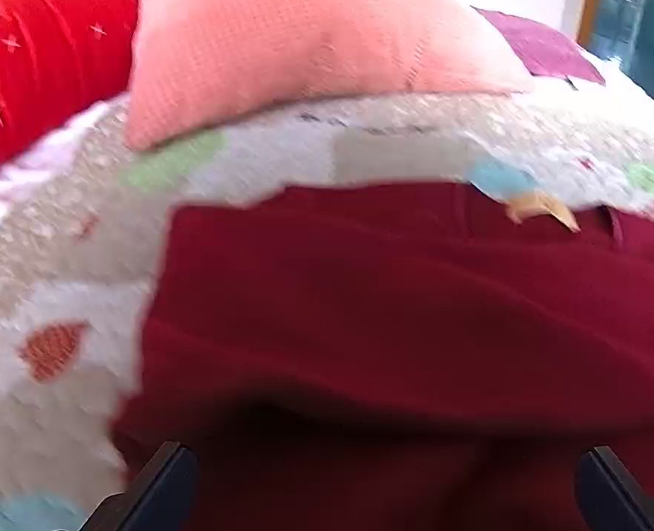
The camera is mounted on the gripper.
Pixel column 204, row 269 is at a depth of 22 centimetres.
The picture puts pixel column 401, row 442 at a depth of 14 centimetres.
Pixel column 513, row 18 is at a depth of 74 centimetres.
